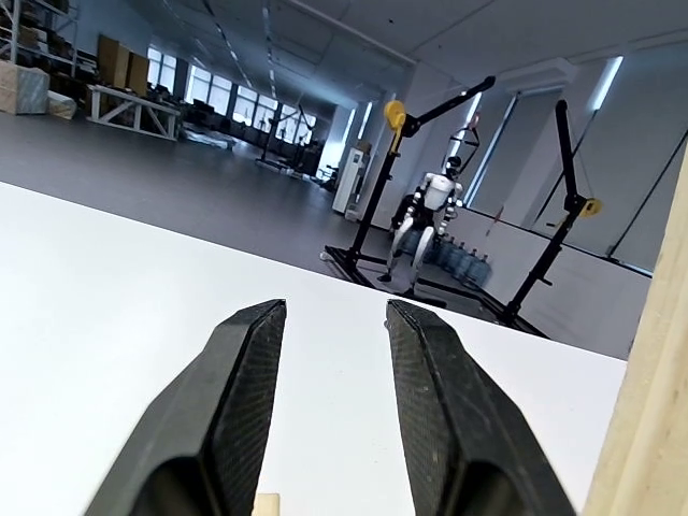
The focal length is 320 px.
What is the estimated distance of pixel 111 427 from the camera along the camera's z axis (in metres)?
0.179

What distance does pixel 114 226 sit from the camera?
1.327 feet

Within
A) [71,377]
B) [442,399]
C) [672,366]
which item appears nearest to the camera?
[442,399]

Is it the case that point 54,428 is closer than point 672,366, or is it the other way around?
point 672,366

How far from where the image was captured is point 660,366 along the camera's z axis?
0.298ft

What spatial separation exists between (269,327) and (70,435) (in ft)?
0.540

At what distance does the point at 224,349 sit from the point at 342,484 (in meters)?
0.168

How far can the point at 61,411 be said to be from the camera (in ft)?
0.582

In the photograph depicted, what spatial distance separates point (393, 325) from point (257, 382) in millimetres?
42

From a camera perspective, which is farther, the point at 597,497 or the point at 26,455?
the point at 26,455

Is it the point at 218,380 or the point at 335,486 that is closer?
the point at 218,380

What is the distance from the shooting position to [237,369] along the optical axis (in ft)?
0.206

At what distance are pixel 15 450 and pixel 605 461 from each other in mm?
244

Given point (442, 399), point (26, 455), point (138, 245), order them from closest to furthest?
point (442, 399)
point (26, 455)
point (138, 245)

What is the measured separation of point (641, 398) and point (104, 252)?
425mm

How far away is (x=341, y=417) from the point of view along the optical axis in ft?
0.799

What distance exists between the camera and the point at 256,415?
0.071 m

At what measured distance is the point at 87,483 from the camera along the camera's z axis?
0.494 feet

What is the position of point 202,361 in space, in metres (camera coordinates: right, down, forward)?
(-0.028, 0.016, 0.064)

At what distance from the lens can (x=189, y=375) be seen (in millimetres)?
62

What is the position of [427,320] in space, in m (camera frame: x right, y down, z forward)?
(0.020, 0.009, 0.077)

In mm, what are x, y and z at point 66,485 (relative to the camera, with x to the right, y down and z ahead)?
(-127, 93, 146)

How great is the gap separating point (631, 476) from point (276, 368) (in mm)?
108
